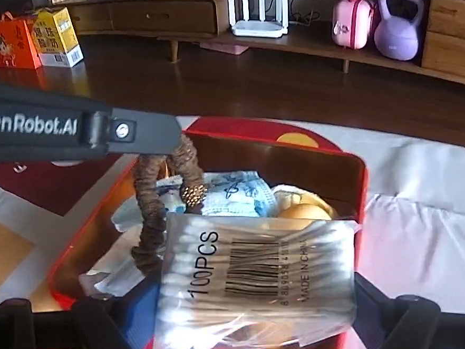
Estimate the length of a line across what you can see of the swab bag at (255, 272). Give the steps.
Physical span ≈ 4.5 cm
Opposite edges: (255, 217), (255, 348)
Apparent span = 348 - 217 = 131 px
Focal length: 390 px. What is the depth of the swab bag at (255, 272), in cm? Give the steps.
Distance = focal length * physical span / apparent span = 390 * 4.5 / 131 = 13.4 cm
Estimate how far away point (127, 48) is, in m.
1.922
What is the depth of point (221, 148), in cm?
32.7
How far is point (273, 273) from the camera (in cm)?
12.6
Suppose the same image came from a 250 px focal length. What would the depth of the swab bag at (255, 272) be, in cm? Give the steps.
Distance = focal length * physical span / apparent span = 250 * 4.5 / 131 = 8.6 cm
